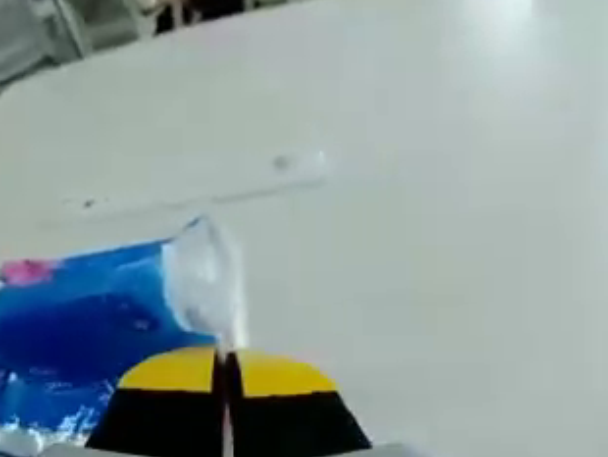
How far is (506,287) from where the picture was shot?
0.24 meters

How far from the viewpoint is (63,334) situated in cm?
12.6

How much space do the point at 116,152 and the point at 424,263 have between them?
0.37m

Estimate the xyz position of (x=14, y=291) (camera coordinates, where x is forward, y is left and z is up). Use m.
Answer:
(0.131, 0.109, -0.029)

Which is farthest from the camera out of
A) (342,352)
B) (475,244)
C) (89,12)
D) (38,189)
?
(89,12)

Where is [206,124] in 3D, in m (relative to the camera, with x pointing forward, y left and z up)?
(0.454, 0.110, 0.118)

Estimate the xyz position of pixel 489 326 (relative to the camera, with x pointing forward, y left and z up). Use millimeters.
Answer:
(227, -111, -60)

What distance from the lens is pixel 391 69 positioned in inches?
18.79

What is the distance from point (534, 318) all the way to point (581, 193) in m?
0.13

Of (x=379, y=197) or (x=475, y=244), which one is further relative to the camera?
(x=379, y=197)

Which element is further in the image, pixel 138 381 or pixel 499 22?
pixel 499 22

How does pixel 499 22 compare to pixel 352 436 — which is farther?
pixel 499 22

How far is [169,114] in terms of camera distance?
494 mm

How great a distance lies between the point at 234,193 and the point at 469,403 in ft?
0.83

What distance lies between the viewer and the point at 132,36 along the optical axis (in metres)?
1.90

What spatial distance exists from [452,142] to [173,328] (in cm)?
31.3

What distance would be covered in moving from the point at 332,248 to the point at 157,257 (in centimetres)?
19.0

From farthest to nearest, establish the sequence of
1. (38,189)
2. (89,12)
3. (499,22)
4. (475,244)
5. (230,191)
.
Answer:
(89,12) > (499,22) > (38,189) > (230,191) > (475,244)

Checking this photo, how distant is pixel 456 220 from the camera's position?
0.954 feet

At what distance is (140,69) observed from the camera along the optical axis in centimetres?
65.8

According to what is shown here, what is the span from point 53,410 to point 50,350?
0.02 metres

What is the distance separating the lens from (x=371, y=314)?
0.818ft

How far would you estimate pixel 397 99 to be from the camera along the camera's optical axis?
425 millimetres
